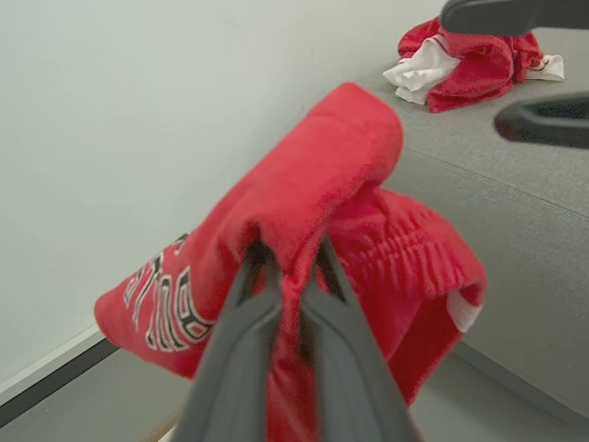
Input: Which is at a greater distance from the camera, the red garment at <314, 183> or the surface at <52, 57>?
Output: The surface at <52, 57>.
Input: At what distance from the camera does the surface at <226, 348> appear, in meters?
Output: About 0.071 meters.
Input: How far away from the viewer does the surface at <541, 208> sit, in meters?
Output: About 0.456 meters.
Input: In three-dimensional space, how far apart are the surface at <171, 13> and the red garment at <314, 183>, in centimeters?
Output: About 55.9 centimeters.
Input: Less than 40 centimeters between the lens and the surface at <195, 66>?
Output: No.
